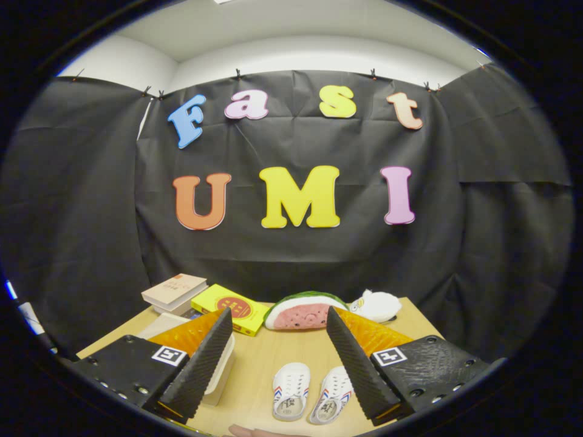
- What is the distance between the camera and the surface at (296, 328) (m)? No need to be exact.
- 0.56 m
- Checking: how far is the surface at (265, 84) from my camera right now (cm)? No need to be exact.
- 82 cm
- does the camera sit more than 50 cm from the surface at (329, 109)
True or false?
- true
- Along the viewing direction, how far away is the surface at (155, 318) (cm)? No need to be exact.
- 53 cm
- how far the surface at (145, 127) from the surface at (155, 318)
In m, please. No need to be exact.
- 1.27 m
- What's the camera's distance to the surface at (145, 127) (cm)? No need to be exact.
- 87 cm
